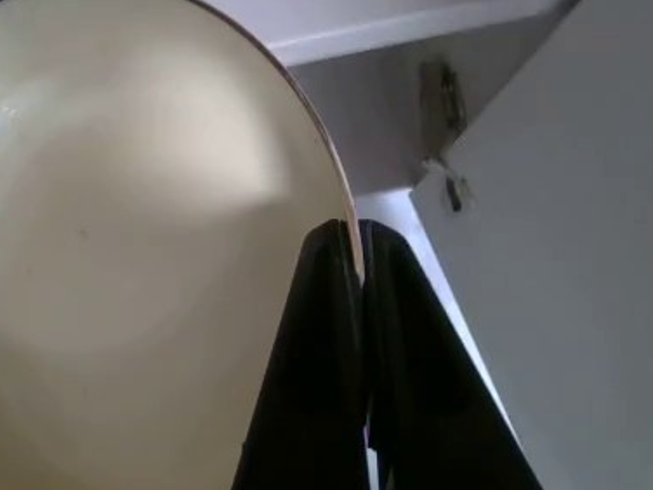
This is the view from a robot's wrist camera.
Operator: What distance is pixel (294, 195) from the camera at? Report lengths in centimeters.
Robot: Maybe 14.3 centimeters.
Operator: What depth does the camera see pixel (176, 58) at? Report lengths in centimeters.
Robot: Approximately 14.0 centimeters.
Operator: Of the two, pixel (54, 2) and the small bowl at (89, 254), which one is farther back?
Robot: The small bowl at (89, 254) is the more distant one.
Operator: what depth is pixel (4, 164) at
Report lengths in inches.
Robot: It's about 6.1 inches away.
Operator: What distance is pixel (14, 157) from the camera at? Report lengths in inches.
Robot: Maybe 6.1 inches.
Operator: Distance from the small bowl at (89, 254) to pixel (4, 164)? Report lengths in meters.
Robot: Somewhere around 0.034 meters.
